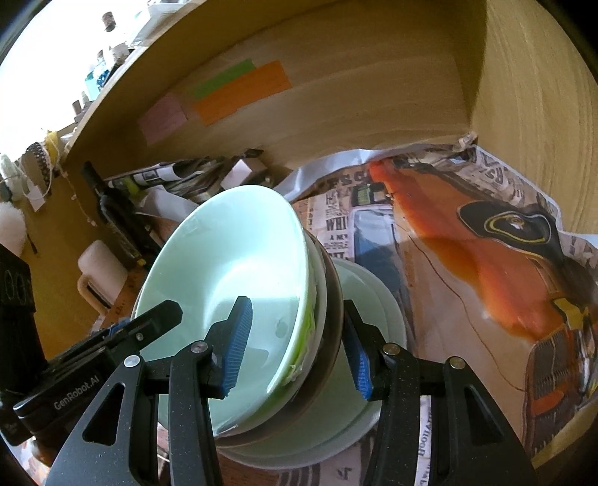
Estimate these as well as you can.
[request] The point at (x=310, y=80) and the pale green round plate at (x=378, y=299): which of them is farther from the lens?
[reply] The point at (x=310, y=80).
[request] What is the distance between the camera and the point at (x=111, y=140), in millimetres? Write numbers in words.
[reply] Four hundred twenty-one millimetres.
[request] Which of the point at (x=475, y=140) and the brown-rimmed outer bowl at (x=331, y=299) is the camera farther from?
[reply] The point at (x=475, y=140).
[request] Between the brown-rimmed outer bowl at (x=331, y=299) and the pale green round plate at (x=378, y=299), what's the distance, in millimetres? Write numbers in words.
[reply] Seventy-seven millimetres.
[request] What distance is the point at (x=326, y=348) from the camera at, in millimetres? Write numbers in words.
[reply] Ninety-two millimetres.
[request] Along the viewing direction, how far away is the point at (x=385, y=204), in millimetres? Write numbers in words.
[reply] Three hundred eleven millimetres.
